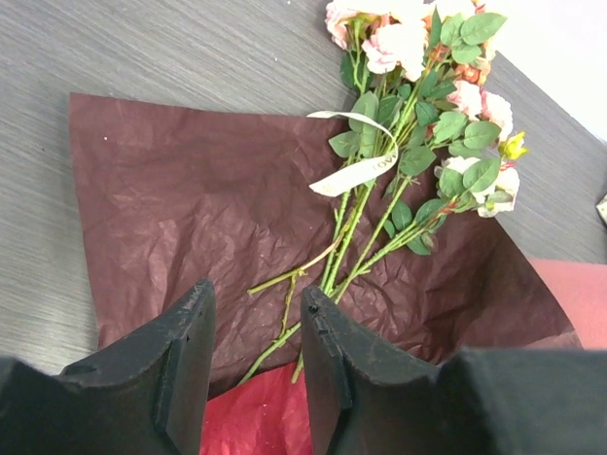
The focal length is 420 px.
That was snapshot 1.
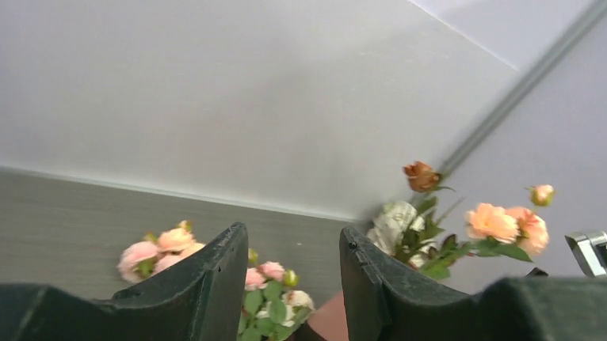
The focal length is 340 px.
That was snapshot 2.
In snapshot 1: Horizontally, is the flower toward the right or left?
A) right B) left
A)
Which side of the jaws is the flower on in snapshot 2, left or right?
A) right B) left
A)
